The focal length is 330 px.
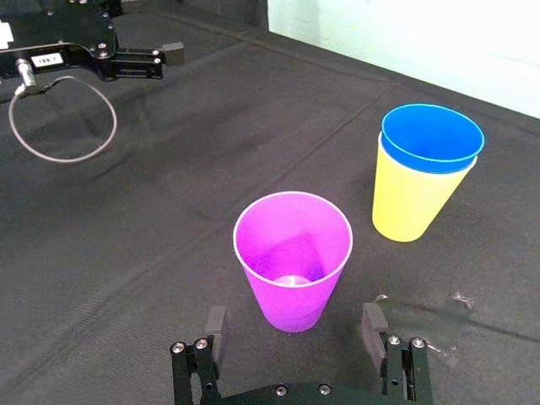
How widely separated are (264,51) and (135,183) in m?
0.325

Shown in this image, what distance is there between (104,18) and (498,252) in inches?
15.26

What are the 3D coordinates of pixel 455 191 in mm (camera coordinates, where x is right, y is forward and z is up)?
(170, 308, 15)

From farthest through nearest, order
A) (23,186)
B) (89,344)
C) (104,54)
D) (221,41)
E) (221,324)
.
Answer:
(221,41)
(23,186)
(104,54)
(89,344)
(221,324)

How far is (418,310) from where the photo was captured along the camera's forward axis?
23.2cm

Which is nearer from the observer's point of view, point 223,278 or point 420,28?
point 223,278

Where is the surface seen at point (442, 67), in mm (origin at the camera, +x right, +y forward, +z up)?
(343, 667, 284)

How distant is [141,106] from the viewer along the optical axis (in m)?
0.428

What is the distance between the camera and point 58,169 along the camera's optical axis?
350 millimetres

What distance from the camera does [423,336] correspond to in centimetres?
22.0

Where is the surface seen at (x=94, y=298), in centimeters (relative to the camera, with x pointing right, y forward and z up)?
(-13.4, 24.8, -6.8)

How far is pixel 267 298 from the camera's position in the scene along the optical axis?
0.184 meters

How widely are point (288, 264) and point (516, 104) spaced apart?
618mm

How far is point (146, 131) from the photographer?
0.391 meters

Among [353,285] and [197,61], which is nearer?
[353,285]

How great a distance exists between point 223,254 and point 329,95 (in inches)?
10.53

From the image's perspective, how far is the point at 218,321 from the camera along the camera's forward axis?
0.532 ft

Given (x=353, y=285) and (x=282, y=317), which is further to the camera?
(x=353, y=285)

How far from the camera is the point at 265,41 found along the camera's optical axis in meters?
0.551

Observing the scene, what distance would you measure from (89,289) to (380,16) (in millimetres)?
745

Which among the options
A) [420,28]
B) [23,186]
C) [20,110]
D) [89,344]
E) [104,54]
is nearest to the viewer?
[89,344]

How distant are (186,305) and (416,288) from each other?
16.9 centimetres

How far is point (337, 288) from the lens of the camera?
0.809 feet
